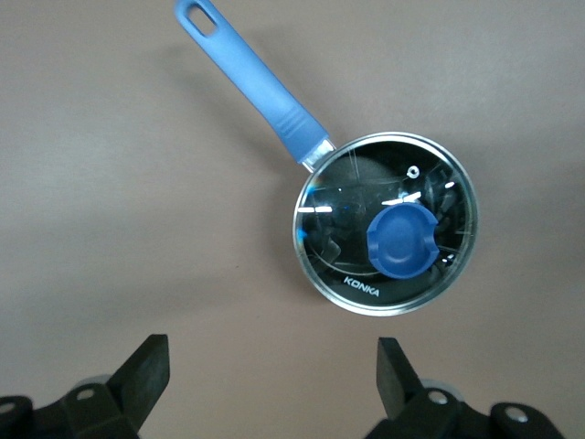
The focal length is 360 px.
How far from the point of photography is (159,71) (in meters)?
0.37

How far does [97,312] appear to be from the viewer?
42.0 cm

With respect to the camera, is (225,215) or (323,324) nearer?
(225,215)

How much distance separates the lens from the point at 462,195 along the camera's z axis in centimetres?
31.5

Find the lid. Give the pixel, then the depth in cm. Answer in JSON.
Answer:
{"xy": [347, 197], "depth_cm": 31.0}

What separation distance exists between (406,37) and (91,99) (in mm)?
343

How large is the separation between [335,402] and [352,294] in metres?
0.21

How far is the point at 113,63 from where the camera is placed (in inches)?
14.61

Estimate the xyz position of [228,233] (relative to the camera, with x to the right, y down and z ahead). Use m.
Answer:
(-0.076, 0.012, 0.408)

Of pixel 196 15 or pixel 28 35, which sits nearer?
pixel 196 15

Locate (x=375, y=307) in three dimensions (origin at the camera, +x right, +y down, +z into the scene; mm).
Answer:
(75, 79, 333)

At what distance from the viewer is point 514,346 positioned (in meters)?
0.45

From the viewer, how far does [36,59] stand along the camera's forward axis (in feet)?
1.21

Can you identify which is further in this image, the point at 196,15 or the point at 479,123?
the point at 479,123

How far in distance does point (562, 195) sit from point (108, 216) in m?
0.53

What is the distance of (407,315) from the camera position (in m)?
0.43

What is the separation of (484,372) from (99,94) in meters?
0.56

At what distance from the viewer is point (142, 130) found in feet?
1.26
